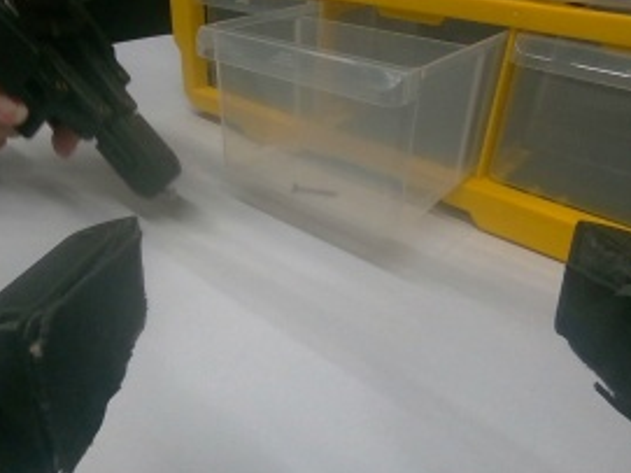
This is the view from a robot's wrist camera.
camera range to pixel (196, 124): 40.5 cm
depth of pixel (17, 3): 23.8 cm
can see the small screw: True
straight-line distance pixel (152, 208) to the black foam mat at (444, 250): Not in frame
